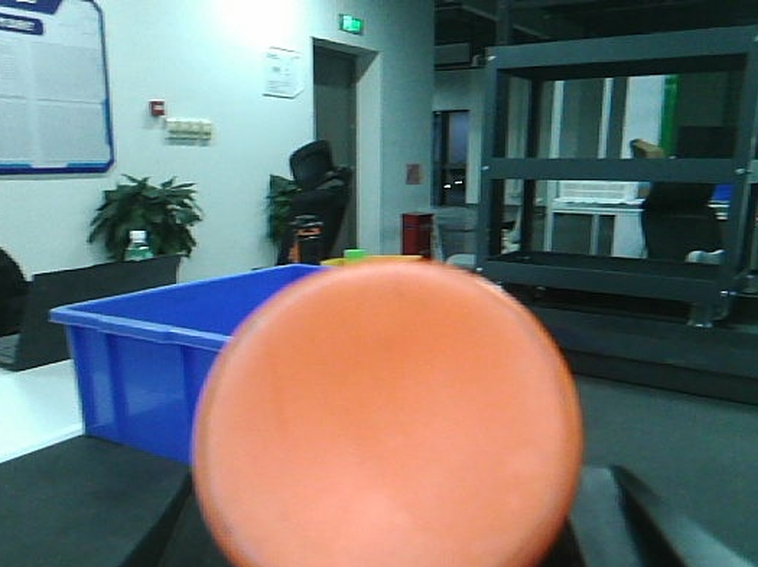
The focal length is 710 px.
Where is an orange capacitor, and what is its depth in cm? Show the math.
Pixel: (386, 455)
Endpoints: (222, 351), (554, 541)
Size in the image = √((554 - 222)² + (541 - 351)²) = 383 px
Real size ≈ 4.8 cm
Distance from the camera = focal length · real size / size in the image = 710 · 4.8 / 383 = 8.9 cm
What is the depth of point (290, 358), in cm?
9.3
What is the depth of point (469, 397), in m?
0.09
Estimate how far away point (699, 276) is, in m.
1.83
